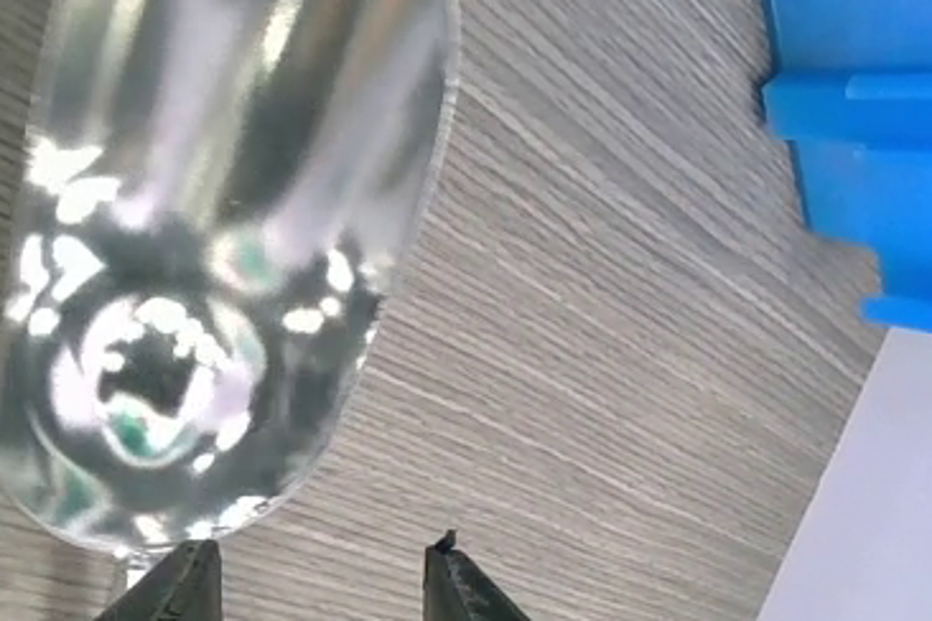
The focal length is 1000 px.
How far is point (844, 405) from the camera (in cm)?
34.2
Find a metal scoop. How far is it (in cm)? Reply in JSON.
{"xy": [238, 136], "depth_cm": 17.7}
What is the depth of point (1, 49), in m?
0.164
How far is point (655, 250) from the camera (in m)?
0.266
